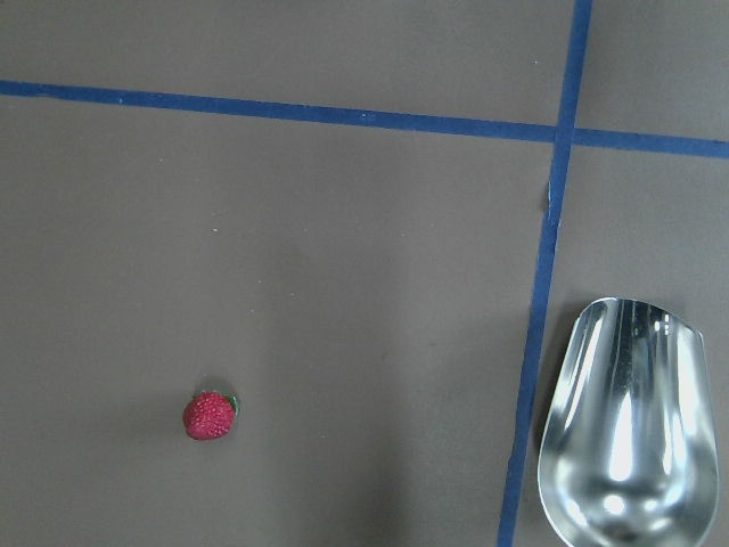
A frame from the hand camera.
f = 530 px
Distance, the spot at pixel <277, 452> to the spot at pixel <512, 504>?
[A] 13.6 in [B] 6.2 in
[B] 6.2 in
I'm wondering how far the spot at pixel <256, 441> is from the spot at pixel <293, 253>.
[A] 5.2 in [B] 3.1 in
[A] 5.2 in
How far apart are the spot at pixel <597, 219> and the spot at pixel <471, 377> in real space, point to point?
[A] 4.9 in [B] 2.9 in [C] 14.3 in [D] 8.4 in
[A] 4.9 in
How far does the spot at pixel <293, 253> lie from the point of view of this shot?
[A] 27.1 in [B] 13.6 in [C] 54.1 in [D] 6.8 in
[B] 13.6 in
